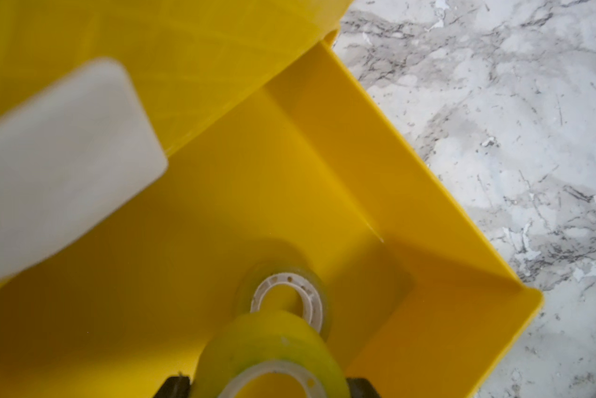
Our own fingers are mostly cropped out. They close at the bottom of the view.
Operator: Determine if the end effector, advanced 8 cm along its pointing direction, would still be short of the open drawer located at column 418, row 199.
Robot: No
Operator: Work out how much the end effector should move sideways and vertically to point at the yellow-green tape roll located at column 262, row 336. Answer in cm.
Robot: 0.1 left, 2.9 up
Operator: What is the vertical displacement of the open drawer located at column 418, row 199 from the gripper axis in the gripper frame (cm)?
Robot: 3.3 up
Operator: How far does the yellow-green tape roll located at column 262, row 336 lie from the point of view of this shot (cm)? Leave out the unit.
Robot: 7.6
Operator: For alignment with the open drawer located at column 418, row 199, is a rightward move of the end effector required?
Robot: Yes
